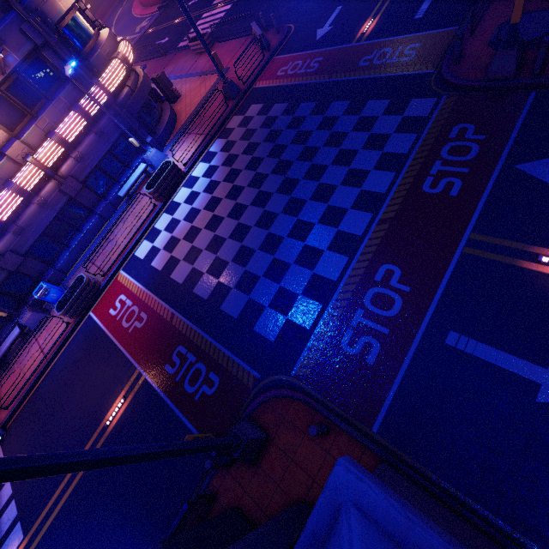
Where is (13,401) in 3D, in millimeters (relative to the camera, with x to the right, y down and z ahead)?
(-12831, 6215, 13484)

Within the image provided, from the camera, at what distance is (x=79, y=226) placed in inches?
663

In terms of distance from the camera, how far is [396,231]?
8844 millimetres

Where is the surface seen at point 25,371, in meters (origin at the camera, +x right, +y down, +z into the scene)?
(-12.88, 5.03, 14.19)

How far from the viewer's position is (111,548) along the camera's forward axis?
8.42 m

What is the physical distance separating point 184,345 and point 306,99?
13.3m

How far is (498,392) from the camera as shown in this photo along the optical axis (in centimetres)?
613

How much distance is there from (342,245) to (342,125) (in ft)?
20.2

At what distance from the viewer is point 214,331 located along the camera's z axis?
10.3 metres

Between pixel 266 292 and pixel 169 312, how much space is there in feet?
15.3

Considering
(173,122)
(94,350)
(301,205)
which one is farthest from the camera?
(173,122)

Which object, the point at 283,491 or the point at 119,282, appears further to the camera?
the point at 119,282

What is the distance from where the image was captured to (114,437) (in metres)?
10.2

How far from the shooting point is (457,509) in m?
5.50

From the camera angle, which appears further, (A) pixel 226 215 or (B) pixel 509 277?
(A) pixel 226 215

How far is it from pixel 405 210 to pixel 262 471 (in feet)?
29.1

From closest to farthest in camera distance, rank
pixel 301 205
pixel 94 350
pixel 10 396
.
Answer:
pixel 301 205 → pixel 94 350 → pixel 10 396

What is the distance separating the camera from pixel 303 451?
23.4 ft

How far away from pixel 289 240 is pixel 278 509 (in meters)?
8.10

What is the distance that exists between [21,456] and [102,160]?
17.8m

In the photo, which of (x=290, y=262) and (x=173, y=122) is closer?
(x=290, y=262)

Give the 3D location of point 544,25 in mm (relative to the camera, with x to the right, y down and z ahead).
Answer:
(9245, -8539, 9406)

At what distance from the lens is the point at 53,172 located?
46.8 ft
